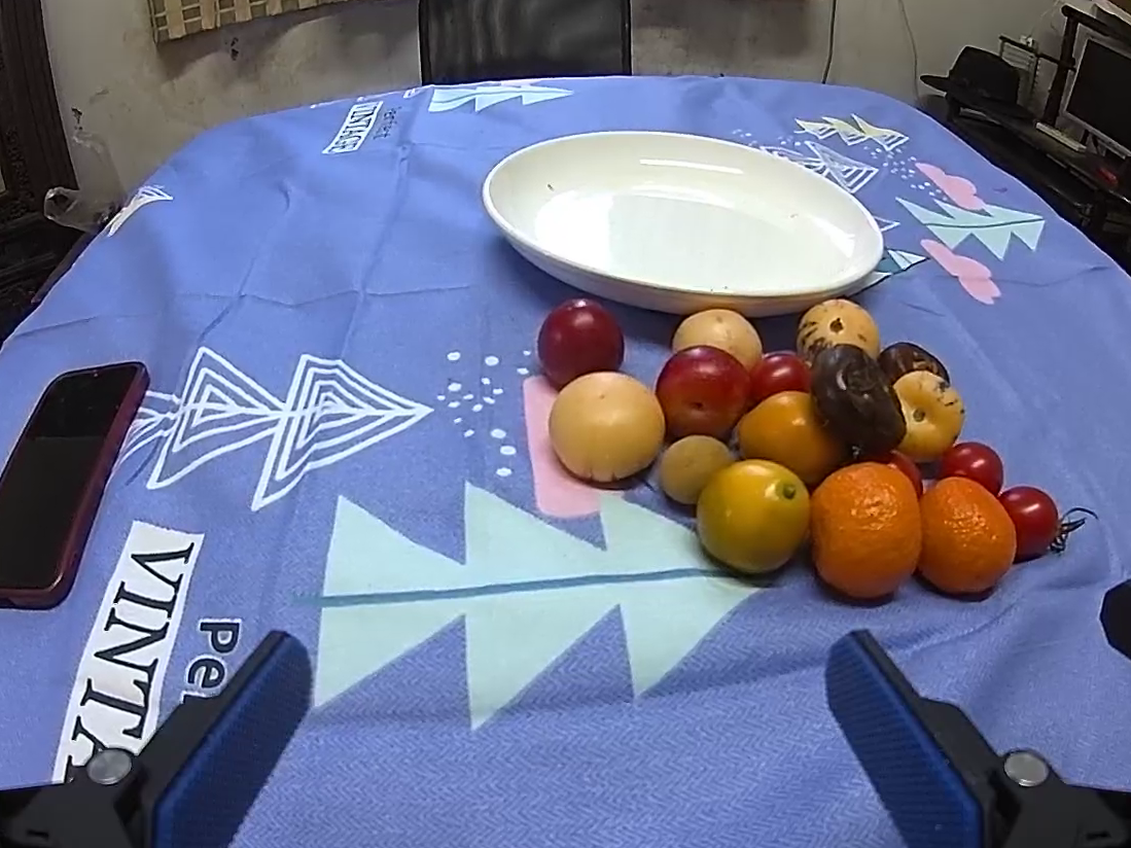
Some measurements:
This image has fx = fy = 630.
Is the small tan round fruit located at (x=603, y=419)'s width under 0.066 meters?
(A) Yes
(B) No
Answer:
A
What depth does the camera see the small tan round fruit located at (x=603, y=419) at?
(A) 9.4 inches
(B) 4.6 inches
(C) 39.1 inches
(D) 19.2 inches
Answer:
A
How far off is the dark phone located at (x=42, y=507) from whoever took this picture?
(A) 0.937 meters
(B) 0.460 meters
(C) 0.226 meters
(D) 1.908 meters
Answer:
C
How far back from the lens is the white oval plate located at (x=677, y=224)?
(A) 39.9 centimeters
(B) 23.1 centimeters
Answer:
A
